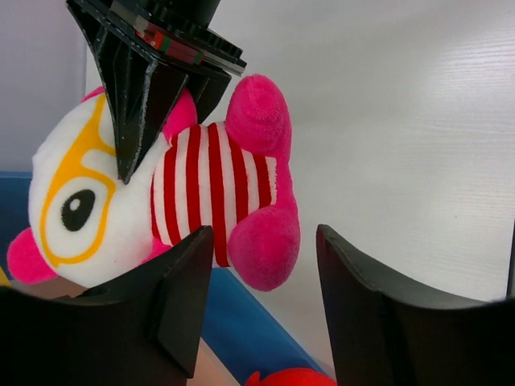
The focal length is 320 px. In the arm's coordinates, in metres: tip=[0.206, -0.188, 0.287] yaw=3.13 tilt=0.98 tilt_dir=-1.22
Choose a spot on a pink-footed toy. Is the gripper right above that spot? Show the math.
Pink-footed toy: at (219, 174)
Where the gripper would land: (265, 233)
Error right in the image ≈ -0.030 m
Error up in the image ≈ 0.030 m
Image right, in the arm's axes = (cos(yaw), sin(yaw)) = (cos(3.13), sin(3.13)) = (-1.000, 0.012)
Image up, in the arm's axes = (-sin(yaw), cos(yaw)) = (-0.012, -1.000)
Move = error right * image right + error up * image up = -0.030 * (-1.000, 0.012) + 0.030 * (-0.012, -1.000) = (0.030, -0.030) m
New position = tip + move = (0.206, -0.188) + (0.030, -0.030) = (0.236, -0.218) m
Distance to move = sqrt(0.030^2 + (-0.030)^2) = 0.042 m
Lined up (within 0.02 m)? 0.042 >= 0.02, so no
